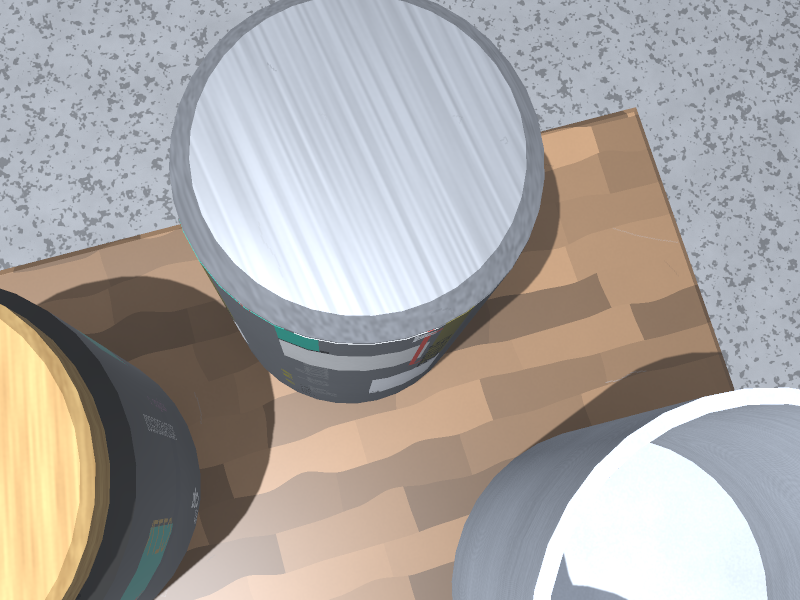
### Next, the distance between the point at 729,299 and the can seen at 355,186. Round it.
Roughly 1.16 metres.

### Compare the depth of the point at 635,249 and the can seen at 355,186; which is closer to the camera?
The can seen at 355,186, by the look of it.

### So how far away from us is the point at 732,403 in this picture? Round it.
Somewhere near 0.18 metres.

